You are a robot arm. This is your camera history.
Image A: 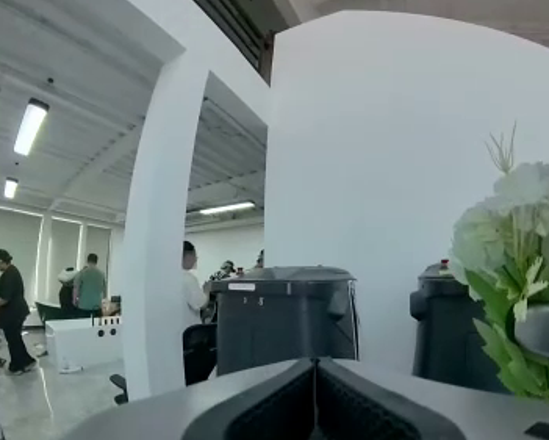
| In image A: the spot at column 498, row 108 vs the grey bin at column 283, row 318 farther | the spot at column 498, row 108 |
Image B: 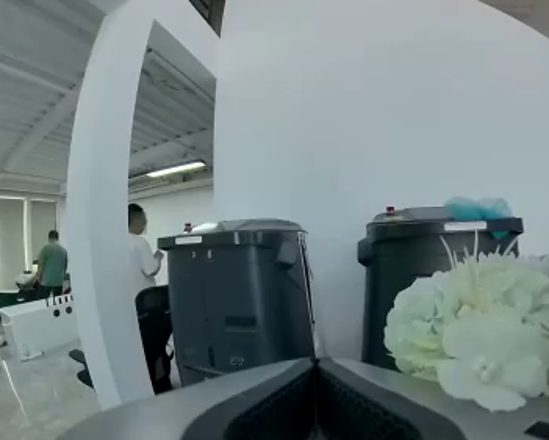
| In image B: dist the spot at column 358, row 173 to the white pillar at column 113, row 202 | 1406 mm |
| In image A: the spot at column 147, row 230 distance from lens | 1050 mm |
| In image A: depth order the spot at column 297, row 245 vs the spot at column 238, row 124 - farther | the spot at column 238, row 124 |
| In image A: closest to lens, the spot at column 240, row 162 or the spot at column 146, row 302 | the spot at column 146, row 302 |
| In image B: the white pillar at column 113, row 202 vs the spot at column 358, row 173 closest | the white pillar at column 113, row 202 |
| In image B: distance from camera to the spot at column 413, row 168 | 1379 mm |
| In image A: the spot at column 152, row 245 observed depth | 1054 mm |
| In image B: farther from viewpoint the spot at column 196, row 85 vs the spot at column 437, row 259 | the spot at column 196, row 85 |
